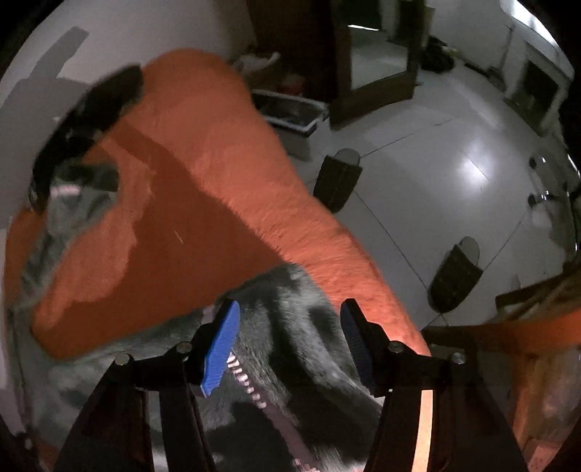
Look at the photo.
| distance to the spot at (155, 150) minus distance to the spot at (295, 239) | 2.5in |
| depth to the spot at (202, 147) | 10.4in |
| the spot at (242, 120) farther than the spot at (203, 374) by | 9.4in |
